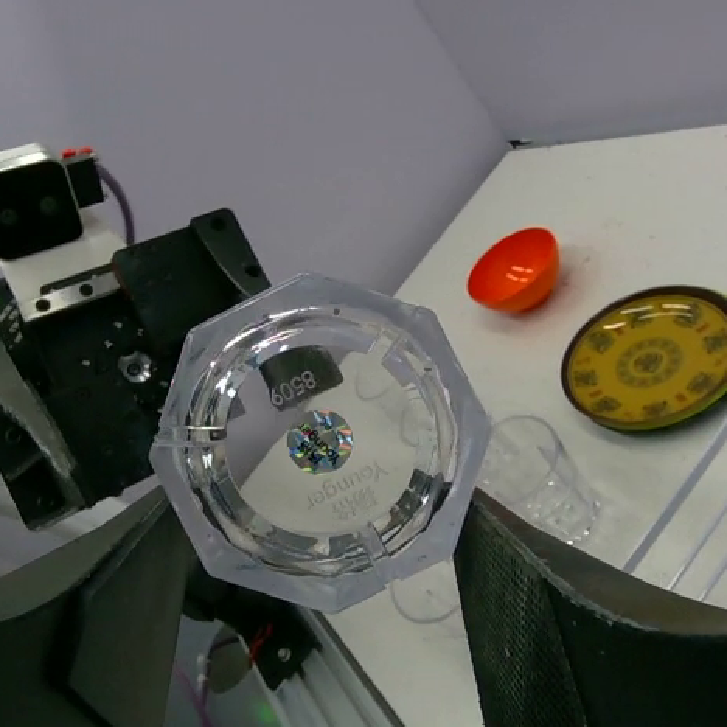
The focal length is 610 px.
Q1. To slide the small orange-red bowl at (511, 278) toward the centre of the photo, which side of it should I push, left or right?
(a) left
(b) right
A1. b

Q2. To move the small orange-red bowl at (511, 278) toward the middle of the image, do I slide it right or left?
(a) left
(b) right
A2. a

Q3. If I pad the canvas so the plate at (660, 356) ends up centred, which side needs the extra padding, left or right?
(a) right
(b) left
A3. a

